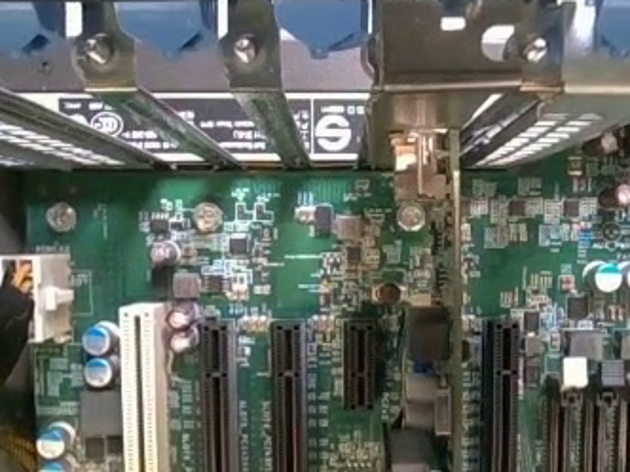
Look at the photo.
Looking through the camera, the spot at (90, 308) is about 8.6 inches away.
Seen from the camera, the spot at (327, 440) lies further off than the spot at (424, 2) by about 4.4 inches.
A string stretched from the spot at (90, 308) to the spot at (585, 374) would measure 5.6 inches.
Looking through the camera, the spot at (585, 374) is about 7.7 inches away.
